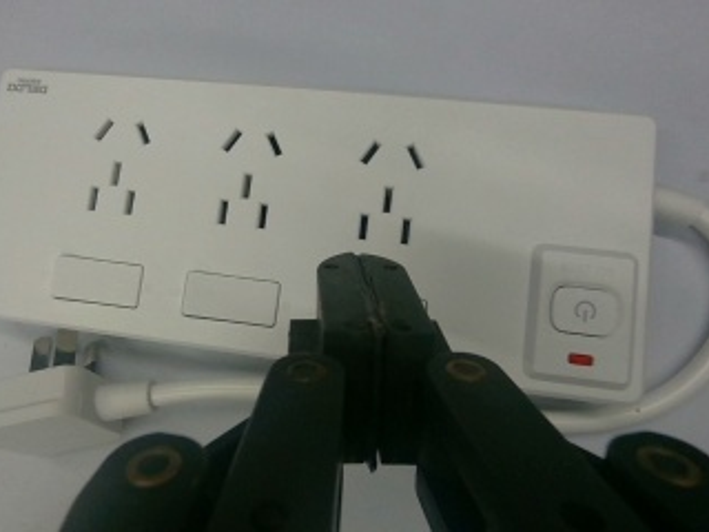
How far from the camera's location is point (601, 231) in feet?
0.475

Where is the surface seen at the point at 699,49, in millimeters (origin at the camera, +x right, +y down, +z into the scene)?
(119, -75, 176)

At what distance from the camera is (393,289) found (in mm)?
91

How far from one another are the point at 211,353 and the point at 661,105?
0.179 meters

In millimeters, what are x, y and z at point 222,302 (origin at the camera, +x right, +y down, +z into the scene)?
(-41, 11, 145)

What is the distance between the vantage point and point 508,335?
0.142 m

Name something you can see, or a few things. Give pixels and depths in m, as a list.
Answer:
- white plastic power strip (289,209): 0.148 m

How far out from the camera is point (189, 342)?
144 mm

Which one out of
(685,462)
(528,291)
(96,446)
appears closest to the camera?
(685,462)

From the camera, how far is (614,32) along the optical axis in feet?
0.584

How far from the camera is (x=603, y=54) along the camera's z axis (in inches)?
6.98

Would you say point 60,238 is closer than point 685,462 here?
No

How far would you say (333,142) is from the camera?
0.150m

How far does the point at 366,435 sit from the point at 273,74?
0.145 meters

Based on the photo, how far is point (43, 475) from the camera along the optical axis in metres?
0.164

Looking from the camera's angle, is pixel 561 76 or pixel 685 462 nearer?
pixel 685 462

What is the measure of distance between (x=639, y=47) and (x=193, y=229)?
16.6 centimetres

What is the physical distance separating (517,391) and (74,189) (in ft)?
0.483
